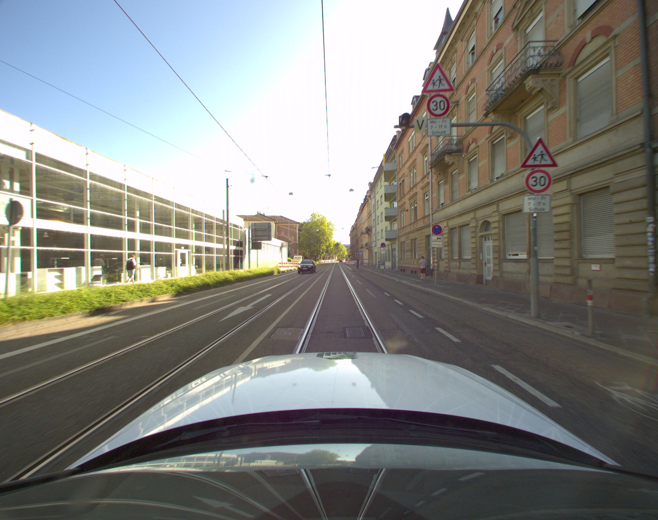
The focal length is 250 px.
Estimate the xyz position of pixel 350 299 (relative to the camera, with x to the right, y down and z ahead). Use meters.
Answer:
(0.67, 1.55, 9.49)

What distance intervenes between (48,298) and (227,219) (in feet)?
73.2

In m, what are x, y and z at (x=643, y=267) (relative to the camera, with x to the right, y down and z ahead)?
(7.54, 0.22, 5.98)

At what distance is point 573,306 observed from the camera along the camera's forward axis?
712cm

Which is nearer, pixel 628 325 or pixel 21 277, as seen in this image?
pixel 628 325

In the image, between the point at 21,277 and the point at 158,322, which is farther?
the point at 21,277

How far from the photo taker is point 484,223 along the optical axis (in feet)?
42.0

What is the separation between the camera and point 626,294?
249 inches

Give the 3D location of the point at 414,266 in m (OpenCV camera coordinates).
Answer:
(7.79, 0.76, 23.79)

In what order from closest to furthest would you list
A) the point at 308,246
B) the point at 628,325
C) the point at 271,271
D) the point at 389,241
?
the point at 628,325, the point at 271,271, the point at 389,241, the point at 308,246

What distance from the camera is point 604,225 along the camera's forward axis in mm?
7127

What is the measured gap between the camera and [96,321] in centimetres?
636

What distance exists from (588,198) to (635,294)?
307 centimetres

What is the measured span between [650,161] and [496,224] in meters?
5.55

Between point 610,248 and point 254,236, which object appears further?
point 254,236

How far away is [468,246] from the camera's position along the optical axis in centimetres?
1449

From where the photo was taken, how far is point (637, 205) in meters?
6.07

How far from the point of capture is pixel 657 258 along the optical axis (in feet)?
18.8

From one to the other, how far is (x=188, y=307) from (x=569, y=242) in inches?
489

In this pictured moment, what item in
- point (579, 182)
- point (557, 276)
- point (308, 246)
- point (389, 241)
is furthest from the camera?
point (308, 246)

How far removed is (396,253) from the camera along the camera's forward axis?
30.8 meters

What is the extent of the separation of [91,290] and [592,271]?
15440 mm

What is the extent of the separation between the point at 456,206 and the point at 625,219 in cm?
925
